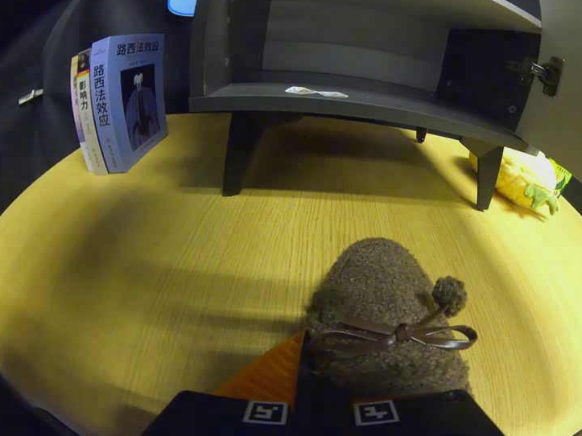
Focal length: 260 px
Of the pale yellow wood-grain tabletop seen at 130,279 and the spot at 525,228, the shallower in depth is the pale yellow wood-grain tabletop seen at 130,279.
The camera's distance to the open dark grey shoe cabinet seen at 364,98 comes out to 21 centimeters.
Looking at the spot at 115,137 and the spot at 206,306, the one further back is the spot at 115,137.
From the viewpoint of this photo, the spot at 360,133 is 48 centimeters away.
